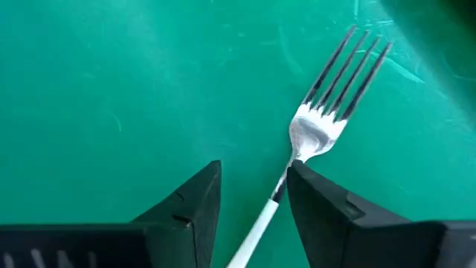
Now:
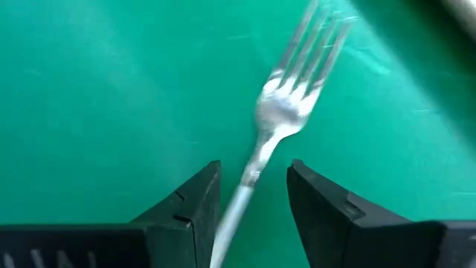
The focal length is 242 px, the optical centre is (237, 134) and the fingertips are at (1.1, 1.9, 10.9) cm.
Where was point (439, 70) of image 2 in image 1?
out of view
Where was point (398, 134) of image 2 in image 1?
[430, 148]
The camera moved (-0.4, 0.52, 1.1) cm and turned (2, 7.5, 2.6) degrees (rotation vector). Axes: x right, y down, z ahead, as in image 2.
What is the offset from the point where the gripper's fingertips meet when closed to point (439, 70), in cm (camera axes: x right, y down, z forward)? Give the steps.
Same point in image 1: out of view, so can't triangulate
Estimated depth ≈ 14.6 cm
Right of the camera ≈ 12.4 cm
Down from the camera ≈ -3.9 cm
Offset = (right, down, depth) - fingertips = (12.4, -3.9, 14.6) - (1.1, 1.9, 10.9) = (11.3, -5.8, 3.7) cm
Between the fingers? no
